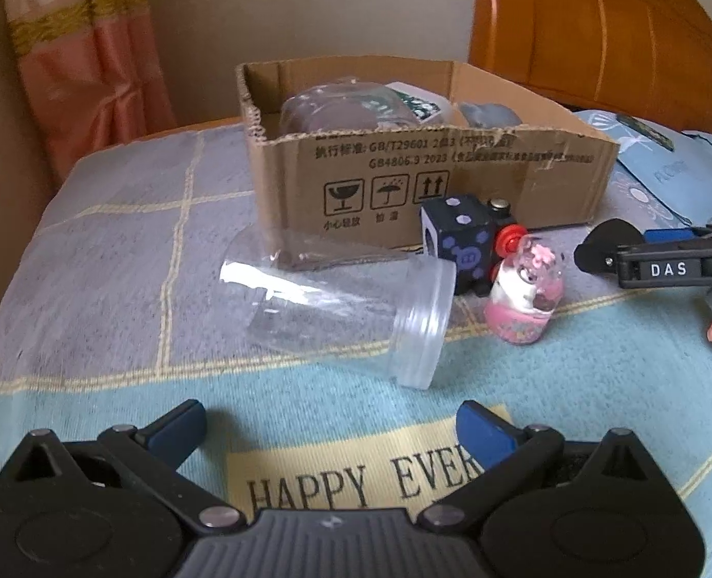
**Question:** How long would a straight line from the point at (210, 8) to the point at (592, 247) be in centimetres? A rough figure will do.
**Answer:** Roughly 85 cm

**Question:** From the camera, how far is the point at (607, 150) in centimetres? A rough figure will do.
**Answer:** Roughly 21 cm

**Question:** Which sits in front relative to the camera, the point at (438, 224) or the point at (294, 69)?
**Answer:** The point at (438, 224)

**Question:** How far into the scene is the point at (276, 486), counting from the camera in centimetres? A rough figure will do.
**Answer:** Roughly 13 cm

